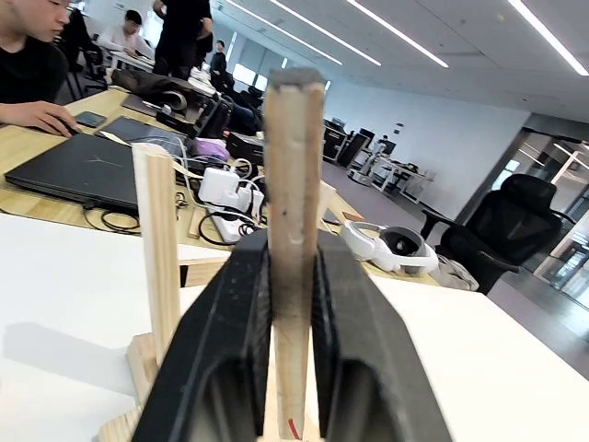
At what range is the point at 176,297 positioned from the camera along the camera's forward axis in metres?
0.235

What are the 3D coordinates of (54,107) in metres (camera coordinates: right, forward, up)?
(-0.611, 0.713, 0.310)

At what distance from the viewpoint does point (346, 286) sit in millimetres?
67

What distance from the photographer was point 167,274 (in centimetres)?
22.1

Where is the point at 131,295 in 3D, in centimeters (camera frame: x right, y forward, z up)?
(-21.0, 36.4, -8.7)

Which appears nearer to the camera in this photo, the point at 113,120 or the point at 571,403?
the point at 571,403

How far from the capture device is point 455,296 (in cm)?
81.4

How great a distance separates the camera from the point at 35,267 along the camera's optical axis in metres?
0.341

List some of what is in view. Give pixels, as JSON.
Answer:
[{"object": "black swivel chair", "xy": [492, 231]}]

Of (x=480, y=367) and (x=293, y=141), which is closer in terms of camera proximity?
(x=293, y=141)

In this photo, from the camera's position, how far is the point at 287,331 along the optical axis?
0.091 meters

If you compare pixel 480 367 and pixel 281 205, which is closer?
pixel 281 205

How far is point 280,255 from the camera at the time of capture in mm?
75

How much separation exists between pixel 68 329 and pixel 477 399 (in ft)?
1.924

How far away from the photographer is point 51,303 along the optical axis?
0.311 m

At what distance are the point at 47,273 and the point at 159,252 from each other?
24.0 cm

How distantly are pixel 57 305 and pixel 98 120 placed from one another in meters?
0.854

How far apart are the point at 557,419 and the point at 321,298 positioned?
71.0 cm
